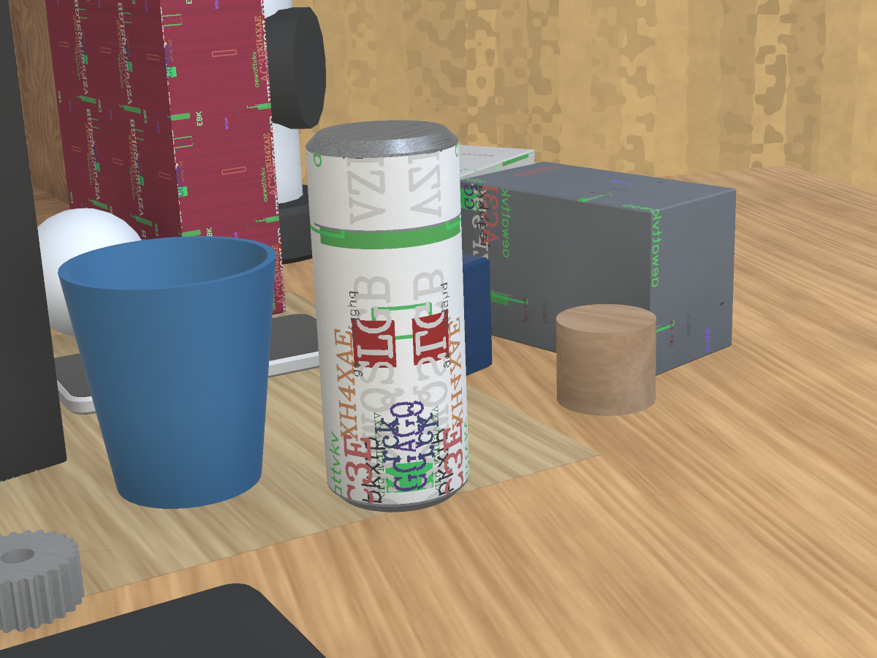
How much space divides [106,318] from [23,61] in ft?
4.567

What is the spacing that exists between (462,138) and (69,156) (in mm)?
2830

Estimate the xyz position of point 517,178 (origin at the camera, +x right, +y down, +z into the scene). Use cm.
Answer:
(3.9, -7.5, 66.9)

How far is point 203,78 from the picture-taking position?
67.2cm

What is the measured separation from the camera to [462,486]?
49.1 cm

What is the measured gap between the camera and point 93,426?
575mm

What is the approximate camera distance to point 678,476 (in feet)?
1.651

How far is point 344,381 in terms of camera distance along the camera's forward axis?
0.468 m

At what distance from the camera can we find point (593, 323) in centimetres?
56.8

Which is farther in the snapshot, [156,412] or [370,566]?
[156,412]

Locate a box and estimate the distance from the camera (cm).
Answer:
(604, 252), 61.0 cm

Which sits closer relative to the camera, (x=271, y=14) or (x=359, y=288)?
(x=359, y=288)

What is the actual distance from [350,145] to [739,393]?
233mm

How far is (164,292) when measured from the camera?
17.90 inches

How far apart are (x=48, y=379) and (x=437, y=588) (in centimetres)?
19.2

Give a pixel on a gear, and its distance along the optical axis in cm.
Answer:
(38,579), 40.9 cm

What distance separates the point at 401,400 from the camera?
0.464m

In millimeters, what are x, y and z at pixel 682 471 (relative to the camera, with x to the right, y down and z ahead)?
(92, 54, 508)

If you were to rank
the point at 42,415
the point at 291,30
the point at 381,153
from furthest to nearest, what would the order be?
the point at 291,30 > the point at 42,415 > the point at 381,153
